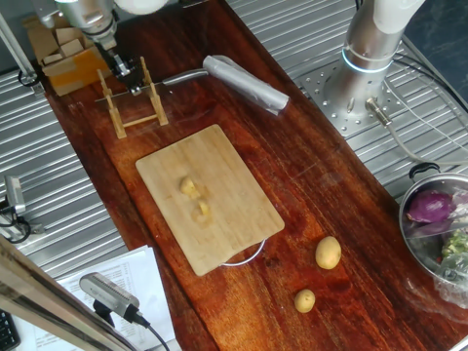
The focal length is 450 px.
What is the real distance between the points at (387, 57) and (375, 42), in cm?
6.8
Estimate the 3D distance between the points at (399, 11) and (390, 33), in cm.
6.7
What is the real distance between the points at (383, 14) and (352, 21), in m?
0.117
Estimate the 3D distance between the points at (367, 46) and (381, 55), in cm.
4.5
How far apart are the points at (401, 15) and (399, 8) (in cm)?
2.5
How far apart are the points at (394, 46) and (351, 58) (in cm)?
10.2
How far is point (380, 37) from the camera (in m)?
0.983
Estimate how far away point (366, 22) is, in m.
0.971
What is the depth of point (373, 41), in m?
0.996
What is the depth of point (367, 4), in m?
0.942
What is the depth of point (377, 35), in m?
0.979
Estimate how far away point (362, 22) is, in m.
0.982
